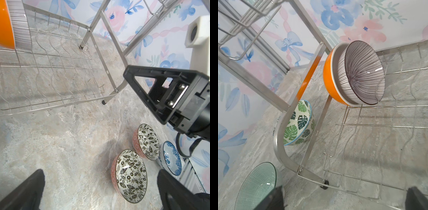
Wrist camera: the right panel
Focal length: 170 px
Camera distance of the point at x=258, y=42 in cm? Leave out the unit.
72.1
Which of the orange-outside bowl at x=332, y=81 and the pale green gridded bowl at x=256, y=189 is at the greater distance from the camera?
pale green gridded bowl
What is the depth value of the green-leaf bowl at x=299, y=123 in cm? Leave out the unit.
48.9
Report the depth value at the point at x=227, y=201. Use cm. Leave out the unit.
51.3
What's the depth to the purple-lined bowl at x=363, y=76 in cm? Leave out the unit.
35.2
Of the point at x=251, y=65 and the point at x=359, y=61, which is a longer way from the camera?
point at x=251, y=65
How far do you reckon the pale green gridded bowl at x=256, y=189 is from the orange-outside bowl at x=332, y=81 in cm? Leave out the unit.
30.2
